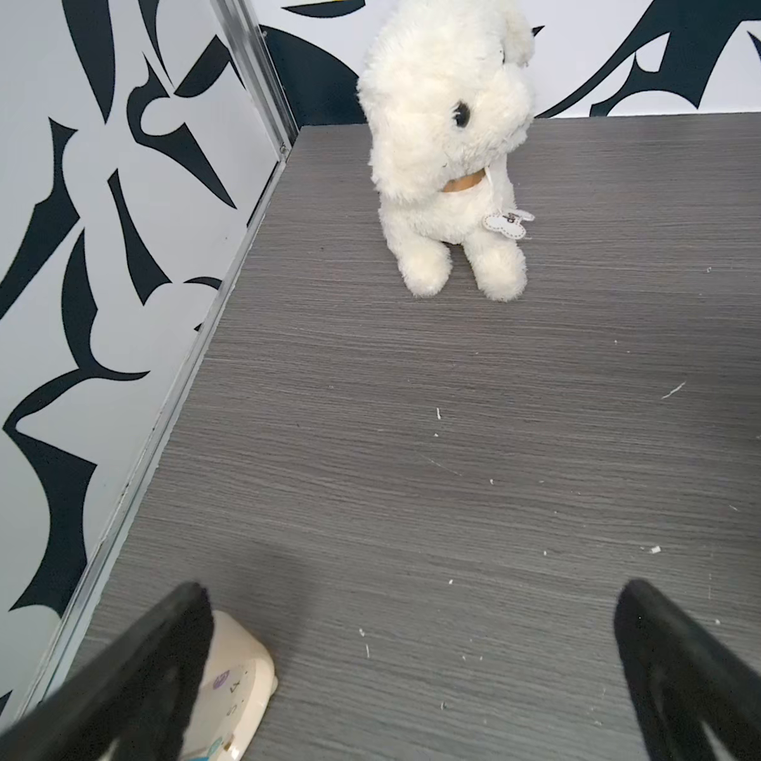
- What's the left-right and up-down distance between where the gripper is pointing and the plush dog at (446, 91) (cm)?
- Shift 2.5 cm right and 11.0 cm up.
- Ignoring left-right and up-down, how far ahead of the fingers along the gripper's axis is the plush dog (cm)?
- 23.4 cm or so.
